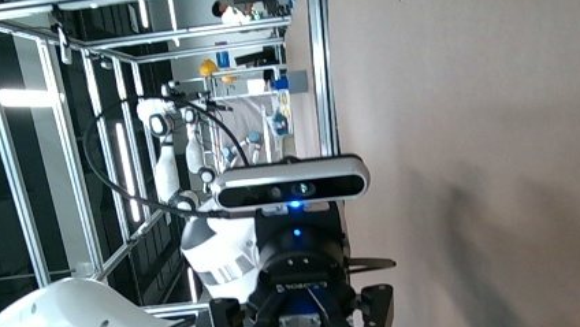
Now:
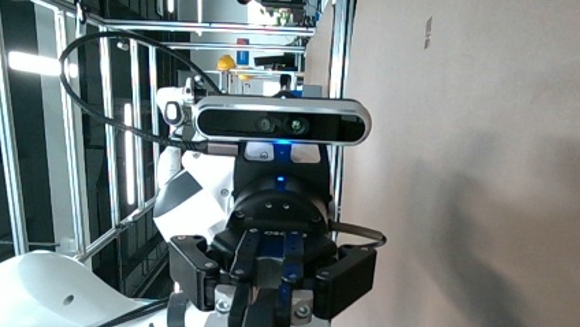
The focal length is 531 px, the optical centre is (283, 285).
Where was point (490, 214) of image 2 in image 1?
[480, 133]
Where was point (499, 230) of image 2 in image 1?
[490, 145]
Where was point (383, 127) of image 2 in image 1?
[372, 89]
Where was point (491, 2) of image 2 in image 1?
out of view
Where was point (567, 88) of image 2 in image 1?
out of view
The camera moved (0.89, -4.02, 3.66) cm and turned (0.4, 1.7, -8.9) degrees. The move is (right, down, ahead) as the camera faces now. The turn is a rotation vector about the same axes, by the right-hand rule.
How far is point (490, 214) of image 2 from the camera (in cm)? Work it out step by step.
Same point in image 1: (480, 133)
Lens distortion: small
Without the rotation = (480, 133) rotated by (-0.4, -1.7, 8.9) degrees = (482, 169)
Shift in y = 169 − 214 = -45 px
Pixels from centre = 169 − 285 = -116 px
Depth = (focal length × move down − pixels from centre × move ahead) ÷ shift = (531 × (-4.02) − (-116) × 3.66) ÷ (-45) = (-2134.62 − (-424.56)) ÷ (-45) = -1710.06 ÷ (-45) = 38.0 cm
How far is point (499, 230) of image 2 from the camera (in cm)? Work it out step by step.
Same point in image 1: (490, 145)
Lens distortion: small
Without the rotation = (490, 145) rotated by (-0.4, -1.7, 8.9) degrees = (490, 183)
Shift in y = 183 − 230 = -47 px
Pixels from centre = 183 − 285 = -102 px
Depth = (focal length × move down − pixels from centre × move ahead) ÷ shift = (531 × (-4.02) − (-102) × 3.66) ÷ (-47) = (-2134.62 − (-373.32)) ÷ (-47) = -1761.3 ÷ (-47) = 37.5 cm
